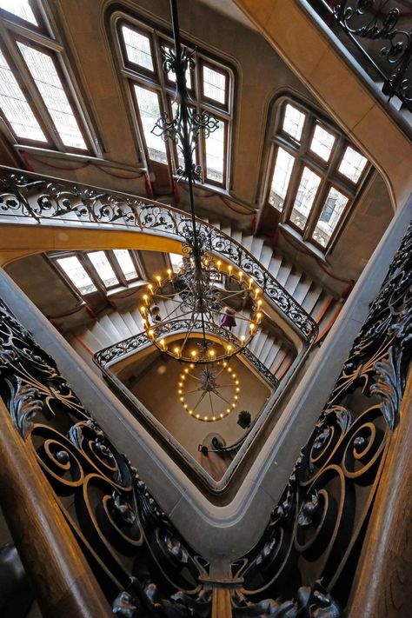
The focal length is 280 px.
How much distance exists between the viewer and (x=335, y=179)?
611 cm

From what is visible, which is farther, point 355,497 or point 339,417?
point 339,417

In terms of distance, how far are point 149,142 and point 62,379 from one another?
7.59m

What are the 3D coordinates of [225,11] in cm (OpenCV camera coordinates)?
(35, -536, 513)

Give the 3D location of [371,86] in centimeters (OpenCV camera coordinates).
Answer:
(165, -221, 283)

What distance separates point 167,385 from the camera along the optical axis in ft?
30.8

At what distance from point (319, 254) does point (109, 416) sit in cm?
686

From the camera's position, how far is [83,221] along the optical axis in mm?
5199

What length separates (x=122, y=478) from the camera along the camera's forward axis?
1392mm

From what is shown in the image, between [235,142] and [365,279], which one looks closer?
[365,279]

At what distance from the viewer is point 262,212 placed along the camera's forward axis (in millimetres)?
8172

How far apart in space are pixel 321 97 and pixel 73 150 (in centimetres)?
602

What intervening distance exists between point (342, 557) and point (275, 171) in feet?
25.8

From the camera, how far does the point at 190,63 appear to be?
2.19m

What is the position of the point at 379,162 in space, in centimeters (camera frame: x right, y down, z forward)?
(189, -159, 310)

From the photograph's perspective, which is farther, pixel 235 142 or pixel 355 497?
pixel 235 142

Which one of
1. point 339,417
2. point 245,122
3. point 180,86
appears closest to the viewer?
point 339,417

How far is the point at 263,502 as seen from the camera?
1.84 m

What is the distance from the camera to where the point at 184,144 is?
2.29 meters

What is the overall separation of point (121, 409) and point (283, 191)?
6.97 metres

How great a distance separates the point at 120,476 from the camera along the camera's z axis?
4.57 ft

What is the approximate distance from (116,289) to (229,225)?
409 cm

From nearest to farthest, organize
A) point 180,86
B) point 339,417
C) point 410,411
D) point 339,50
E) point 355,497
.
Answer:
point 410,411, point 355,497, point 339,417, point 180,86, point 339,50
